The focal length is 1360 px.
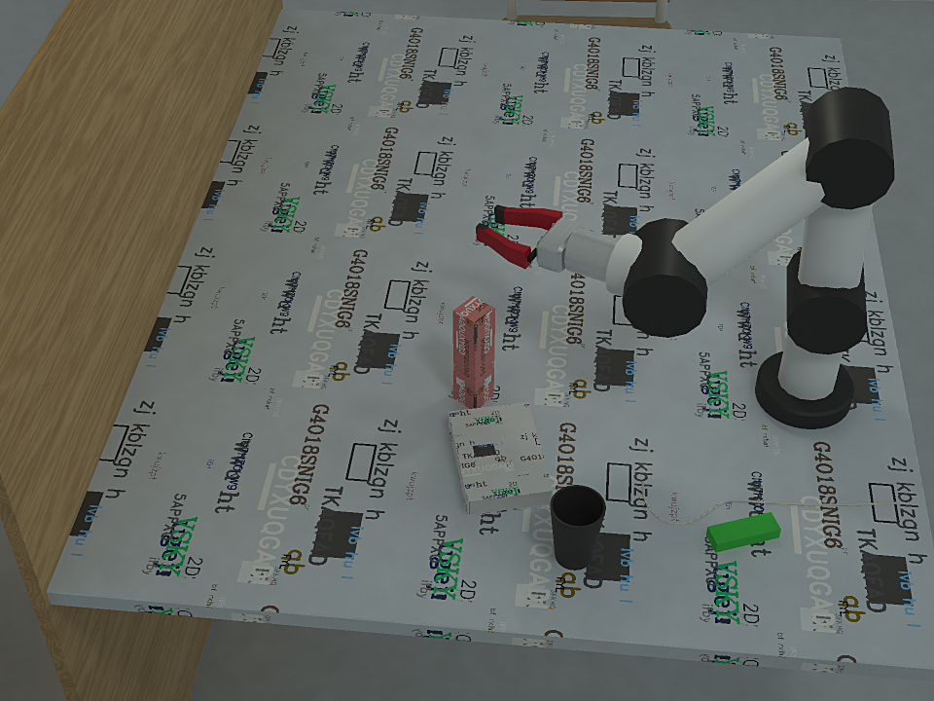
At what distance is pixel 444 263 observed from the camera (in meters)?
2.297

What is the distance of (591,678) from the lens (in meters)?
2.599

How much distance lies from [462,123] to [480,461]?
2.947 ft

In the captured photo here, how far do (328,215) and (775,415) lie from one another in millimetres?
861

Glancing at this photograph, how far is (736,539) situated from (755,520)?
0.148 feet

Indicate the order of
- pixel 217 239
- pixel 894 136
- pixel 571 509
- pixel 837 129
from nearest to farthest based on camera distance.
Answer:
pixel 837 129
pixel 571 509
pixel 217 239
pixel 894 136

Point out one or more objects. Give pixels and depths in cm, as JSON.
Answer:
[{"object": "book", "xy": [499, 459], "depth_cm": 193.1}, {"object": "block", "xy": [743, 532], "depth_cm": 185.2}]

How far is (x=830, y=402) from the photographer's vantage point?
6.589 feet

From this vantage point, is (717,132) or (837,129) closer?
(837,129)

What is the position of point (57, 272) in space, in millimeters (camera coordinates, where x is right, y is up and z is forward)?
(-529, 101, 1762)

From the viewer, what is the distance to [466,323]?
6.348 feet

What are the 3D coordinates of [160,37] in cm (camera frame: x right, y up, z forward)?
(-47.5, 48.5, 211.1)

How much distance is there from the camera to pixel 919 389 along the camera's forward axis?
10.390 feet

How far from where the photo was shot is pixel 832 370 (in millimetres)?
1979

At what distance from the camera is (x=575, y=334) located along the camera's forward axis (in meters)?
2.168

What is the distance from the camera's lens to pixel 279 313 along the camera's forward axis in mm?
2204

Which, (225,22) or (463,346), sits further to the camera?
(225,22)

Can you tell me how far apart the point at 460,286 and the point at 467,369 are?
0.291 m
